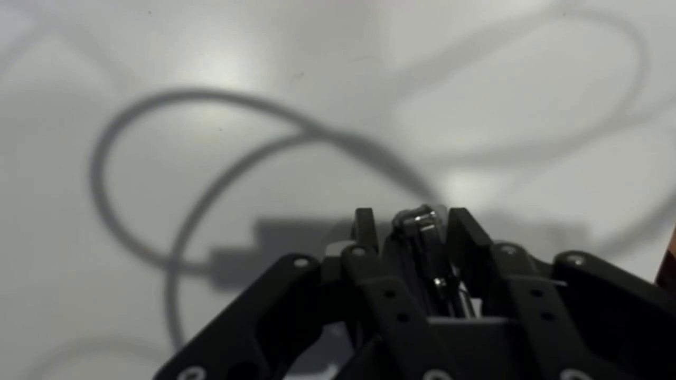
depth of point 141,342
In m, please. Tell me briefly.
Answer: The camera is separated from point 141,342 by 0.172 m.
Work out how far point 260,257 is from the camera's viewpoint. In m, please. Tell me briefly.
Answer: The scene depth at point 260,257 is 0.175 m.
What's the distance to point 571,220 from the camera position, in m? Tell me briefly.
Answer: The camera is separated from point 571,220 by 0.187 m.
Point 49,210: less than 0.09 m from camera? Yes or no?
Answer: No
Tell me how far into the scene point 182,329 sits, measured from the camera. In m, please. Tell me briefly.
Answer: Judging by eye, point 182,329 is 0.173 m from the camera.
